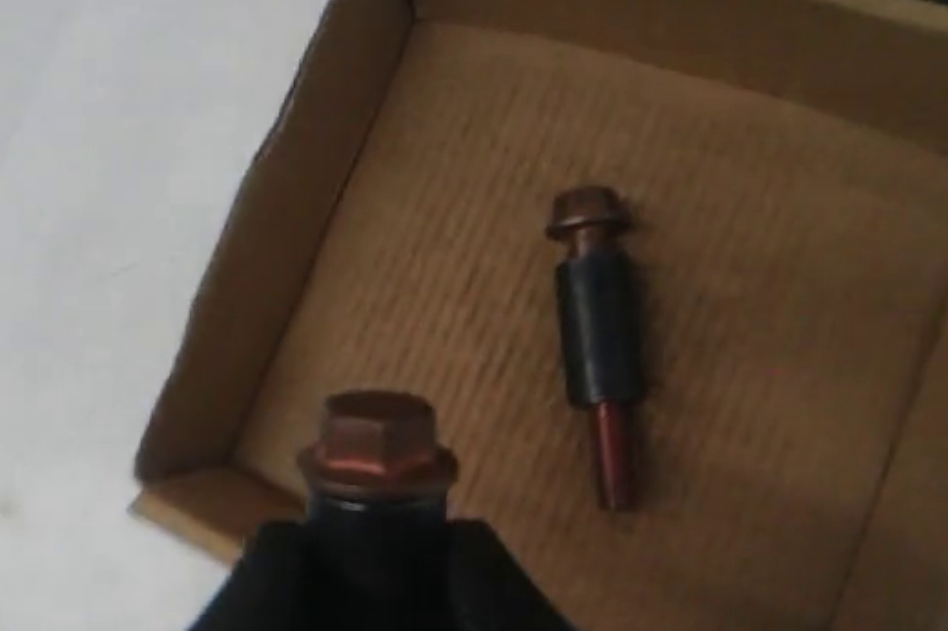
Query: Determine the physical width of the matte black cylindrical sleeve at (595, 283). Answer in centimeters.
Result: ~1.8 centimetres
Query: Need to know how long the matte black cylindrical sleeve at (595, 283) is before moving on. Answer in centimeters.
Result: ~3.5 centimetres
